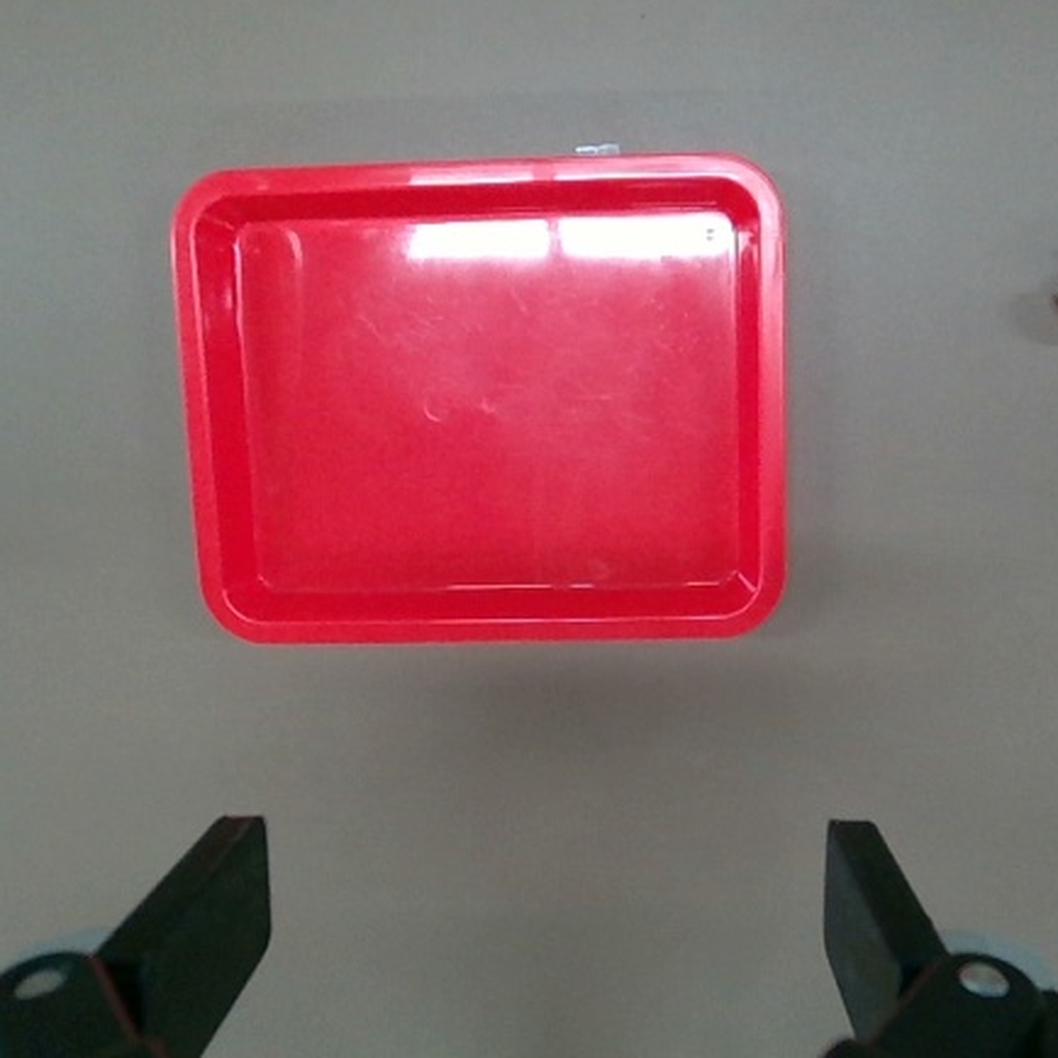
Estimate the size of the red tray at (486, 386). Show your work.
True size ≈ 33.3 cm
Edge pixels: (185, 403), (783, 394)
Size in pixels = √((783 − 185)² + (403 − 394)²) = 598 px
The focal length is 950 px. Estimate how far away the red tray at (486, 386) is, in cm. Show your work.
Depth = focal length × true size ÷ size in pixels = 950 × 33.3 ÷ 598 = 52.9 cm
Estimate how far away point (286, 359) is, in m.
0.549
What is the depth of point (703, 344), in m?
0.541
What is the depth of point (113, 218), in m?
0.545
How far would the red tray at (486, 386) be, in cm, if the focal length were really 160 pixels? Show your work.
Depth = focal length × true size ÷ size in pixels = 160 × 33.3 ÷ 598 = 8.9 cm
